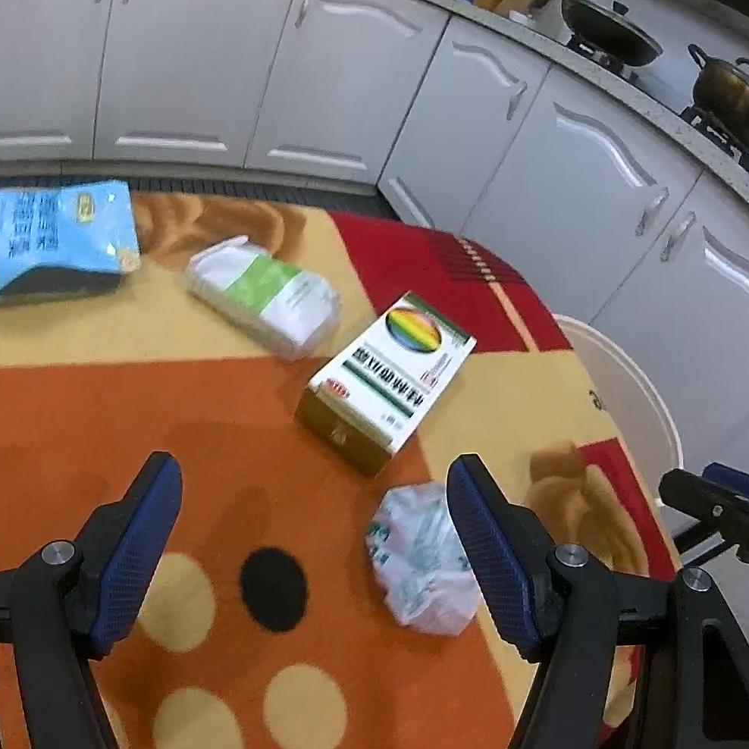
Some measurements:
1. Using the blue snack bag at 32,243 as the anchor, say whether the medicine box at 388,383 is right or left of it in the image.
Right
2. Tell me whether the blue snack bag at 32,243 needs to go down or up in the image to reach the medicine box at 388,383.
Down
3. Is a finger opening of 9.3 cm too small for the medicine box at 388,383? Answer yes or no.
No
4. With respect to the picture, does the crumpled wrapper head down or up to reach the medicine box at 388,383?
Up
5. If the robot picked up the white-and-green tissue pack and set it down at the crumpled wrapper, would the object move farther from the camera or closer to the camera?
Closer
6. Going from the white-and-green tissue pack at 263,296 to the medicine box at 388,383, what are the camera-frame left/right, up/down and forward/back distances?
Right by 6.1 cm, down by 4.4 cm, back by 2.2 cm
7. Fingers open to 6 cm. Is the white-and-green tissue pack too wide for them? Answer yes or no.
No
